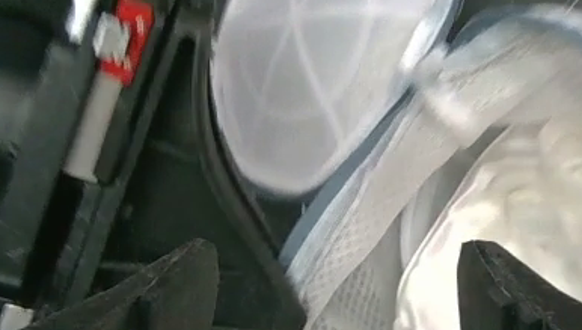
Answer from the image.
**Question:** Out of the point at (x=5, y=56) and the point at (x=428, y=222), which is closer in?
**Answer:** point at (x=5, y=56)

**Question:** which is deeper the point at (x=2, y=110) or the point at (x=293, y=302)
**Answer:** point at (x=293, y=302)

**Question:** Is the point at (x=581, y=311) less than 7.8 inches away from where the picture was taken?
**Answer:** Yes.

**Question:** Range to the point at (x=255, y=29), in inches?
**Answer:** 13.3

**Question:** Guess how far the point at (x=160, y=101) is from the lens. Answer in inches.
**Answer:** 7.1

**Question:** dist the point at (x=2, y=110) to the point at (x=5, y=56), in inches?
**Answer:** 0.6

